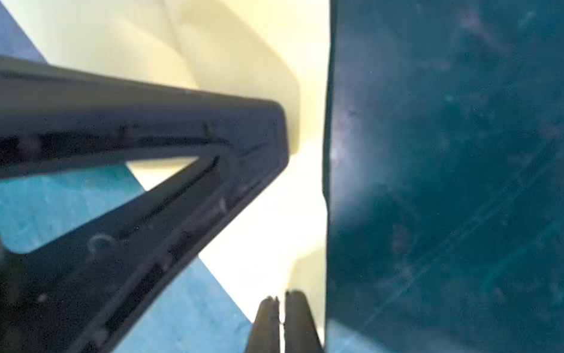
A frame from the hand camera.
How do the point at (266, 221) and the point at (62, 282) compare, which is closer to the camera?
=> point at (62, 282)
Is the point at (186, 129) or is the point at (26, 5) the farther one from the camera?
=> point at (26, 5)
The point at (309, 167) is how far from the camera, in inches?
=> 3.7
